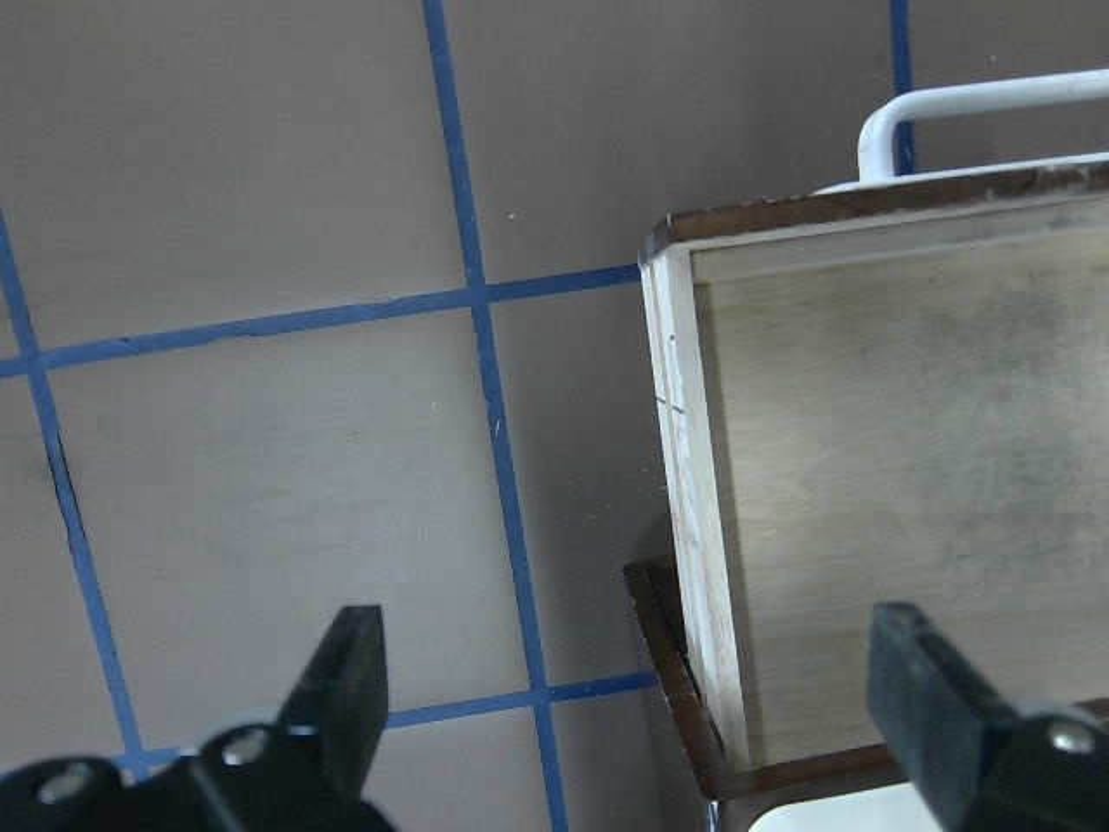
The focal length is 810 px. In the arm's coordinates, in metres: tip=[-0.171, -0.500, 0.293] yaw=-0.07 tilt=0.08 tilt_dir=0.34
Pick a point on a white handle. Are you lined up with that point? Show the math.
White handle: pixel (1068, 87)
Going straight down, the gripper lands at: (560, 391)
Gap right in the image: about 0.179 m
Gap up in the image: about 0.129 m
Image right, in the arm's axes = (cos(yaw), sin(yaw)) = (cos(-0.07), sin(-0.07)) = (0.998, -0.070)
Image up, in the arm's axes = (-sin(yaw), cos(yaw)) = (0.070, 0.998)
Move = gap right * image right + gap up * image up = 0.179 * (0.998, -0.070) + 0.129 * (0.070, 0.998) = (0.188, 0.116) m
New position = tip + move = (-0.171, -0.500) + (0.188, 0.116) = (0.017, -0.384) m
Distance to move = sqrt(0.188^2 + 0.116^2) = 0.221 m
Lined up (within 0.02 m)? 0.221 >= 0.02, so no
